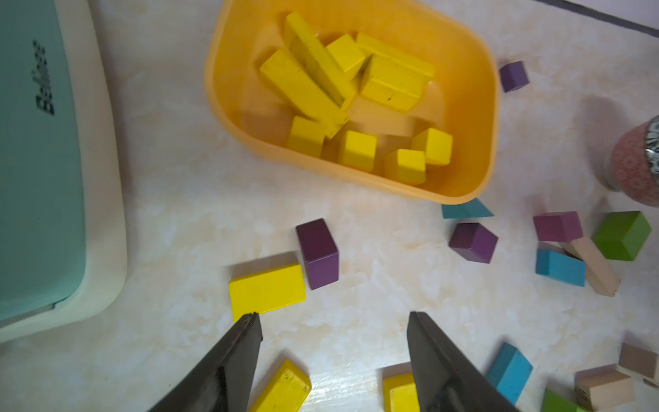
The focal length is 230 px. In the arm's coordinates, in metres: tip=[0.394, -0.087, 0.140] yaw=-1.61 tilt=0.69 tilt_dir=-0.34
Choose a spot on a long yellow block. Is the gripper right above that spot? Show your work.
Long yellow block: pixel (262, 292)
Where the gripper would land: (302, 283)
Error right in the image ≈ -0.034 m
Error up in the image ≈ -0.006 m
Image right, in the arm's axes = (cos(yaw), sin(yaw)) = (cos(-1.61), sin(-1.61)) = (-0.039, -0.999)
Image up, in the arm's axes = (-sin(yaw), cos(yaw)) = (0.999, -0.039)
Move = error right * image right + error up * image up = -0.034 * (-0.039, -0.999) + (-0.006) * (0.999, -0.039) = (-0.005, 0.034) m
Target = tip + move = (0.394, -0.087) + (-0.005, 0.034) = (0.389, -0.053) m
Distance to move = sqrt((-0.005)^2 + 0.034^2) = 0.034 m
Lined up (within 0.02 m)? 0.034 >= 0.02, so no
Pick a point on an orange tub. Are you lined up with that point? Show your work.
Orange tub: pixel (458, 106)
Where the gripper would land: (302, 283)
Error right in the image ≈ 0.167 m
Error up in the image ≈ 0.172 m
Image right, in the arm's axes = (cos(yaw), sin(yaw)) = (cos(-1.61), sin(-1.61)) = (-0.039, -0.999)
Image up, in the arm's axes = (-sin(yaw), cos(yaw)) = (0.999, -0.039)
Move = error right * image right + error up * image up = 0.167 * (-0.039, -0.999) + 0.172 * (0.999, -0.039) = (0.165, -0.174) m
Target = tip + move = (0.394, -0.087) + (0.165, -0.174) = (0.559, -0.261) m
Distance to move = sqrt(0.165^2 + (-0.174)^2) = 0.240 m
Lined up (within 0.02 m)? 0.240 >= 0.02, so no
